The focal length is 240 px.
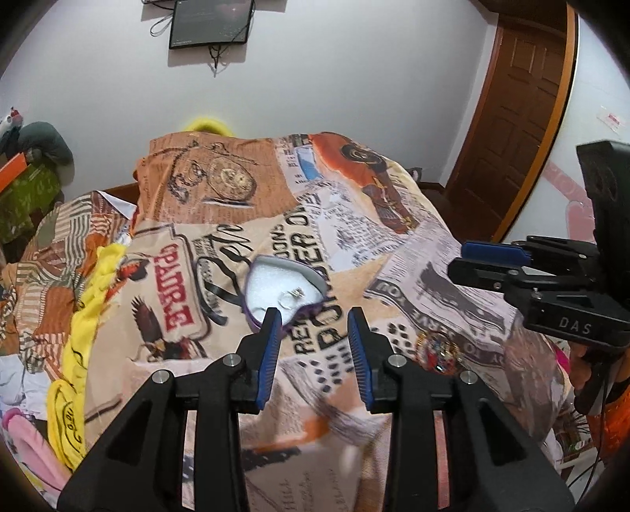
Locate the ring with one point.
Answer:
(291,297)

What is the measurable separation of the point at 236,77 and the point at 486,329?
1418 mm

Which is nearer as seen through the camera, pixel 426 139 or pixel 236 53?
pixel 236 53

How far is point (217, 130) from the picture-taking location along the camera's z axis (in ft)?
3.726

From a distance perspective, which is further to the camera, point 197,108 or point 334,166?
point 197,108

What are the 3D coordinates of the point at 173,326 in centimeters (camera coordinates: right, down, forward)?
(-15.9, 8.1, 22.8)

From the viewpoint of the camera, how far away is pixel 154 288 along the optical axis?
0.250 m

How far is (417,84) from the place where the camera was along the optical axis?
131.6 cm

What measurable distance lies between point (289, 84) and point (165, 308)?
4.393 feet

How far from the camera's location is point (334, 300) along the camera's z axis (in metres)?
0.309

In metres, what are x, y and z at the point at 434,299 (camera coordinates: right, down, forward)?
(0.164, 0.062, 0.302)

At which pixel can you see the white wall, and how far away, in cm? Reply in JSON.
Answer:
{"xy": [354, 79], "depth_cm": 119.3}

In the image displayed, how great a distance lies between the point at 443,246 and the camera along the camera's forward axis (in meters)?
0.427

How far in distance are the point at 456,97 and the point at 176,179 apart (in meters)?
2.135

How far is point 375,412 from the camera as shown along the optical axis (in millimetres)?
66

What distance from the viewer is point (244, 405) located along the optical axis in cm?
6.4

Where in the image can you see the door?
(512, 117)

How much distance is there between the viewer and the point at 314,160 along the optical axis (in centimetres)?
71.9

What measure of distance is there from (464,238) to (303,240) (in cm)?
174.4

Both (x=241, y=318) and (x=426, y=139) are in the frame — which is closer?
(x=241, y=318)
